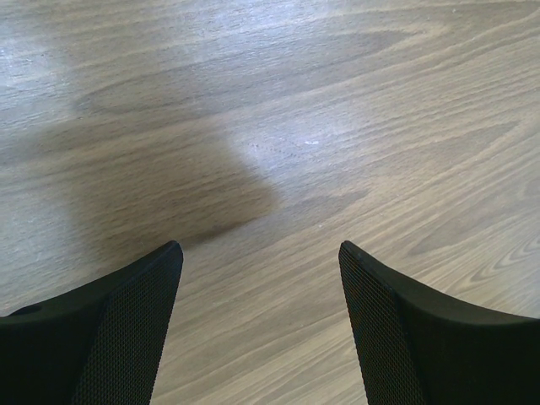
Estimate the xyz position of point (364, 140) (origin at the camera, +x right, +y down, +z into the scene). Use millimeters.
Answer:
(51, -36, 180)

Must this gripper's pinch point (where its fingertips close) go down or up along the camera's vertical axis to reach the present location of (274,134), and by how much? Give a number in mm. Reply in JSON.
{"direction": "up", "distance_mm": 53}

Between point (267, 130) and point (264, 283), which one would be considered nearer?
point (267, 130)

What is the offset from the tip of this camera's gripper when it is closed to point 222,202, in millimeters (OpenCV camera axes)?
(-18, -20, 10)

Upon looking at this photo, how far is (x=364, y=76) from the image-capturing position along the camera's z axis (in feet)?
0.542

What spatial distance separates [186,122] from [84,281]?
83mm

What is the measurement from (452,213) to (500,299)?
0.526 feet

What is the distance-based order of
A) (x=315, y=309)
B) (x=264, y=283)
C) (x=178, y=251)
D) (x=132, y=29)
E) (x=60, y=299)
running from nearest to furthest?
(x=60, y=299), (x=132, y=29), (x=178, y=251), (x=264, y=283), (x=315, y=309)

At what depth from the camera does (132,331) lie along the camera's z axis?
0.098 metres

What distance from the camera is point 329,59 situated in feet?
0.505

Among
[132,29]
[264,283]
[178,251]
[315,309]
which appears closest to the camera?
[132,29]

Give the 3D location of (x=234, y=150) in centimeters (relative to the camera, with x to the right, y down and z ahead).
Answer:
(-1.7, -2.6, 15.1)

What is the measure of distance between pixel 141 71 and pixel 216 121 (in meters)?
0.035

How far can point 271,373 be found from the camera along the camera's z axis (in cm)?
22.3

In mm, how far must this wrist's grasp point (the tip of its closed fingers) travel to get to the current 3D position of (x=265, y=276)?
44

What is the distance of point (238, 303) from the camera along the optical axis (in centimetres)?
18.7

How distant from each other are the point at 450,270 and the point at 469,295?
5.4cm

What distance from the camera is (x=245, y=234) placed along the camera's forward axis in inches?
6.73

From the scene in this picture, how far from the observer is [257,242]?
0.579ft

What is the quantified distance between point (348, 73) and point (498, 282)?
27.2 cm

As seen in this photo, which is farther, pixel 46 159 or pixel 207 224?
pixel 207 224

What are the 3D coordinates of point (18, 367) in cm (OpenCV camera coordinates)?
(-4.4, 2.8, 5.6)

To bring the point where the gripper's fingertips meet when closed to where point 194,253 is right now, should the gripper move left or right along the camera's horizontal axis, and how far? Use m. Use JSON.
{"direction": "left", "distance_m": 0.032}

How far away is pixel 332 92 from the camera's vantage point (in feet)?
0.528

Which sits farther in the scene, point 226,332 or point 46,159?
point 226,332

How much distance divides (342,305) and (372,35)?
0.165 meters

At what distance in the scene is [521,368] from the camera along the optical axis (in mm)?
45
